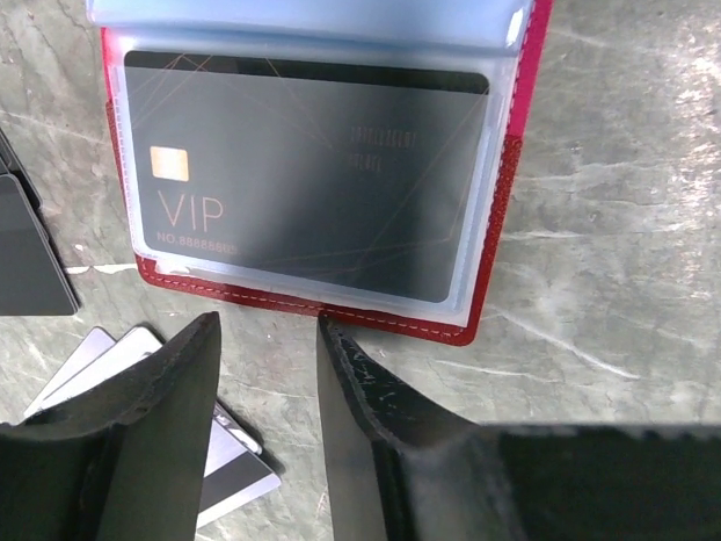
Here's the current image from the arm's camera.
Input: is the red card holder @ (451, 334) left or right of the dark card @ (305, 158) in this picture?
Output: right
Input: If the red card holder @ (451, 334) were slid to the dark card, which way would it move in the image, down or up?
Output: up
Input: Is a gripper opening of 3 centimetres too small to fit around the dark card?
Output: yes
